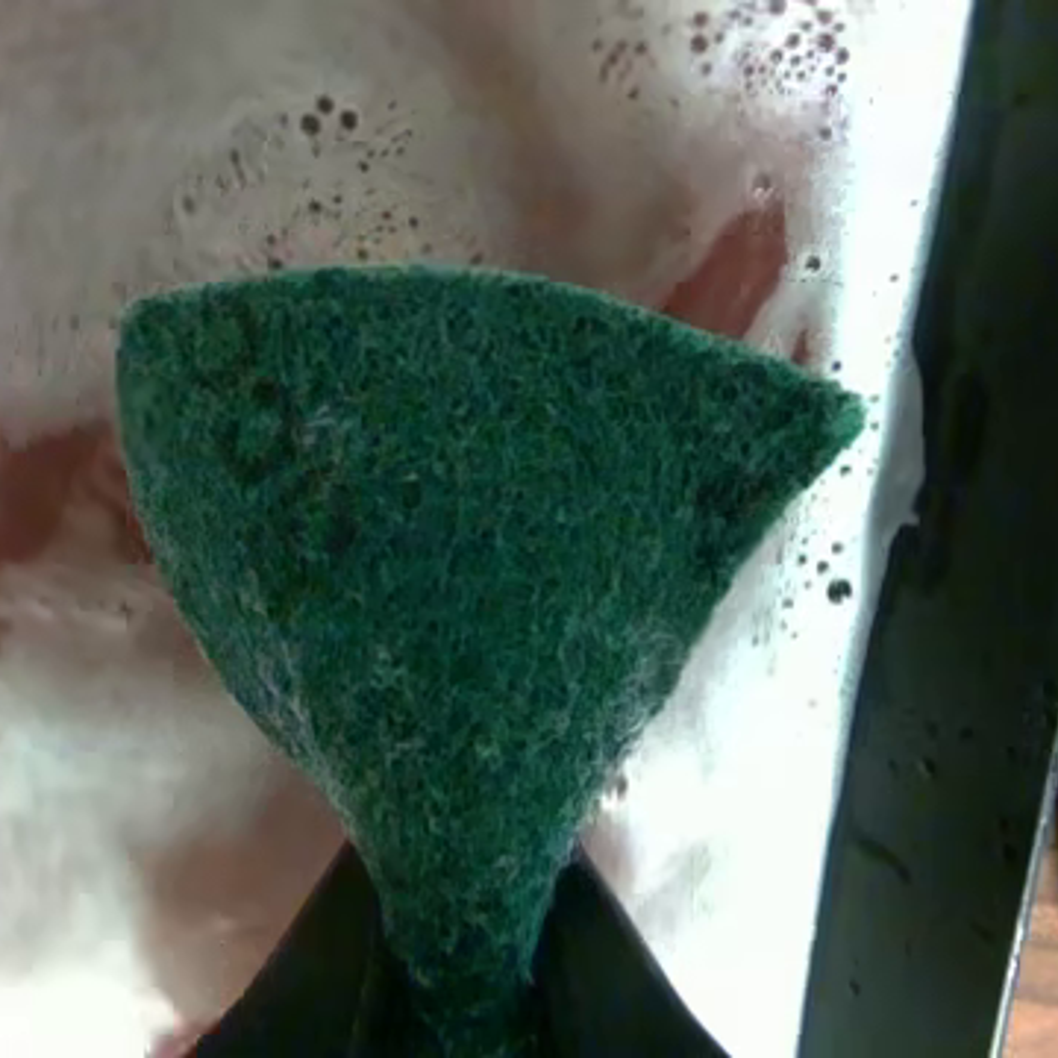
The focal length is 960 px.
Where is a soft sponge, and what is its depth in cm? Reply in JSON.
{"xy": [471, 559], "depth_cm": 6.8}
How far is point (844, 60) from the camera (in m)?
0.115
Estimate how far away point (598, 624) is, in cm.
7.0
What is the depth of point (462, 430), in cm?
6.8
